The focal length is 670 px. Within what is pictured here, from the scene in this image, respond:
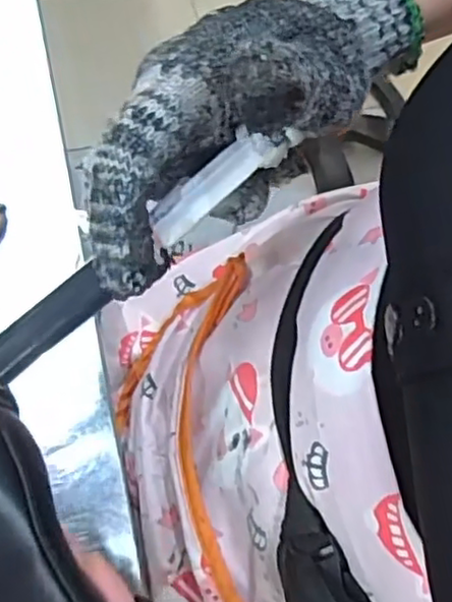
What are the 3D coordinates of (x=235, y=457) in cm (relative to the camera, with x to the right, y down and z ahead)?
(0.3, 7.1, 33.3)

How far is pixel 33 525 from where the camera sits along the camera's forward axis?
24.7 cm

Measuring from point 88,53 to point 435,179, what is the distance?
1.565 metres

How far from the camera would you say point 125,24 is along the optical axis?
1533 millimetres

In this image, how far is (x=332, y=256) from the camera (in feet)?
1.042

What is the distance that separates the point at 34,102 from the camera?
1.631 ft

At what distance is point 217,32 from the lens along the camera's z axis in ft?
0.767

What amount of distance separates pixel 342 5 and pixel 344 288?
11.8 cm

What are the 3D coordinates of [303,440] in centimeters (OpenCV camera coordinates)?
(3.1, 5.5, 29.1)

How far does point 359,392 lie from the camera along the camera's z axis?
0.868ft

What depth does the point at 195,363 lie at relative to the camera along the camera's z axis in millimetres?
382

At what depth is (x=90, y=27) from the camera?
1.500 metres

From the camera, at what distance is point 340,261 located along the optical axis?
0.310 metres

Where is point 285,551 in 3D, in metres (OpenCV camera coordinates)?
(0.024, 0.102, 0.299)

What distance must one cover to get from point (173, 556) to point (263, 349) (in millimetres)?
151
